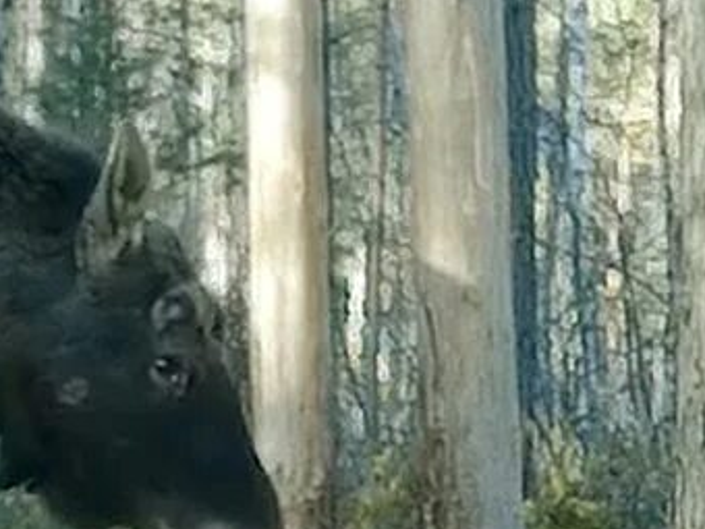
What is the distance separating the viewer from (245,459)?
25.4 feet

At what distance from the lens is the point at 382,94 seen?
19.2m

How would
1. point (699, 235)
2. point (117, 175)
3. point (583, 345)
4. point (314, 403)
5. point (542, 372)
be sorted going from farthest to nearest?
point (583, 345) > point (542, 372) > point (699, 235) > point (314, 403) > point (117, 175)

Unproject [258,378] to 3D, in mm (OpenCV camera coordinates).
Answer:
(-300, 363, 9029)

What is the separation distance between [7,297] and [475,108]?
1.39 meters

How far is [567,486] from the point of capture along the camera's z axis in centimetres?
1501

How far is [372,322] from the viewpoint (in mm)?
30838

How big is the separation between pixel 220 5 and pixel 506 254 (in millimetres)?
33869

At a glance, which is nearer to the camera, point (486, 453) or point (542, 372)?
point (486, 453)

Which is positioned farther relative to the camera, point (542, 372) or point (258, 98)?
point (542, 372)

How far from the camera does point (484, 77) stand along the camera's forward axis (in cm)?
790

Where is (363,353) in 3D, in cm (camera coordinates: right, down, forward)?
(13, 101, 3219)

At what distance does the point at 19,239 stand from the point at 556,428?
1010cm

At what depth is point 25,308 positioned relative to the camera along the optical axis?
7757mm

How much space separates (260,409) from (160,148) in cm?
1397

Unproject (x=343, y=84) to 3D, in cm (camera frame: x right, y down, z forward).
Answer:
(-13, -229, 3619)

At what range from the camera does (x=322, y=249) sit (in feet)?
29.8

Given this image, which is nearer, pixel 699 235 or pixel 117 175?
pixel 117 175

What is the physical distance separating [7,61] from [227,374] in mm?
19183

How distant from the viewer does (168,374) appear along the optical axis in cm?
773

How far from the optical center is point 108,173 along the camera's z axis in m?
7.59

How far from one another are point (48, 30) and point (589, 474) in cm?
1462

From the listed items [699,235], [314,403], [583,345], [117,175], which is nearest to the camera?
[117,175]
